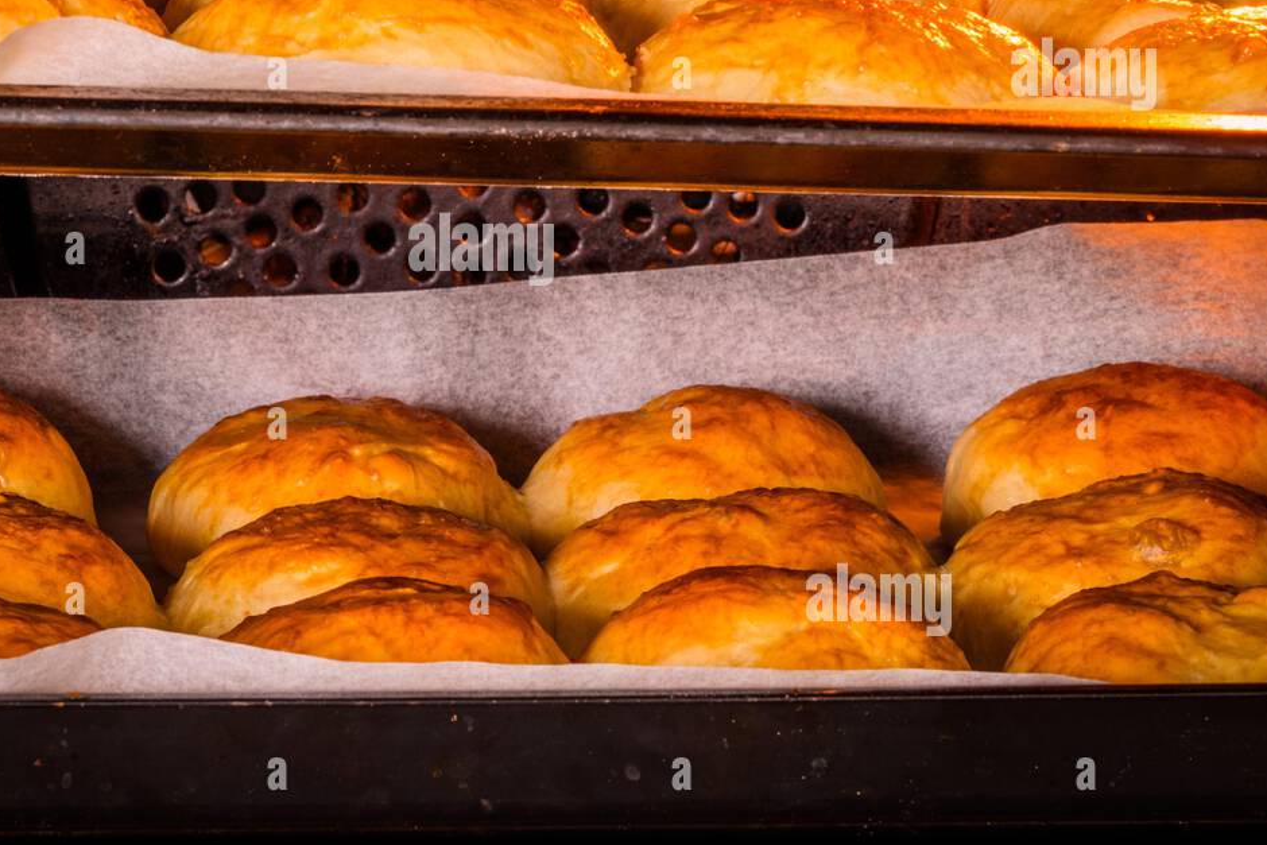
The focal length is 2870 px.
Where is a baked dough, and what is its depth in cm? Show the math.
Location: (410, 22)
Edge pixels: (189, 18), (605, 35)
Apparent size = sqrt((605 - 189)^2 + (35 - 18)^2) = 416 px
Actual size ≈ 10.0 cm
Depth = focal length * actual size / apparent size = 2870 * 10.0 / 416 = 69.0 cm
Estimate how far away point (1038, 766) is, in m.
0.603
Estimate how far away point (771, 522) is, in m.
0.719
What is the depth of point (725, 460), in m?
0.761
